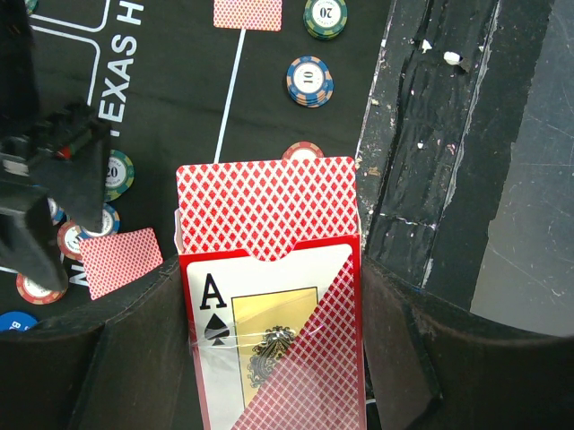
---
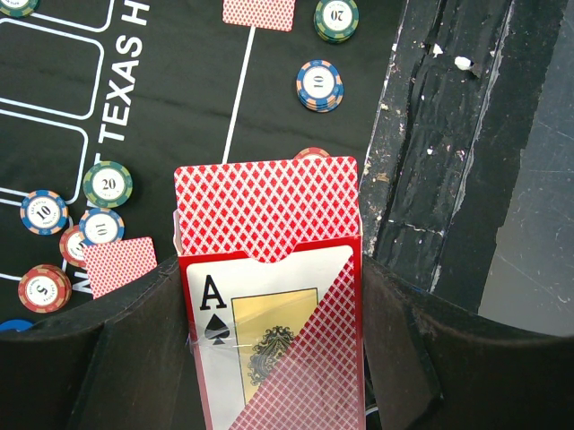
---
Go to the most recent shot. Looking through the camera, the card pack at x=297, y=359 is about 5 inches away.
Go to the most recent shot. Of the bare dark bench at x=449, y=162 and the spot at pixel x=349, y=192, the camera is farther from the bare dark bench at x=449, y=162.
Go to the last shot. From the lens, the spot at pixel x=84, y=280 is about 13 inches away.
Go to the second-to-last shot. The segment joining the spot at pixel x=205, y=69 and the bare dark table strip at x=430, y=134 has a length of 9 inches.
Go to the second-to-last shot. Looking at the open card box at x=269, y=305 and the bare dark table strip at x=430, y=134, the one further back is the bare dark table strip.
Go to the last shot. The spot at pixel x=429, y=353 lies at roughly 3 inches from the camera.
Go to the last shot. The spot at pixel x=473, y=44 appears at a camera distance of 13 inches.
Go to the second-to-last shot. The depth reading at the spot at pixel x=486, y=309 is 14 inches.
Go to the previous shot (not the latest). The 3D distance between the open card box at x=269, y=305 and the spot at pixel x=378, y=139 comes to 11 inches.
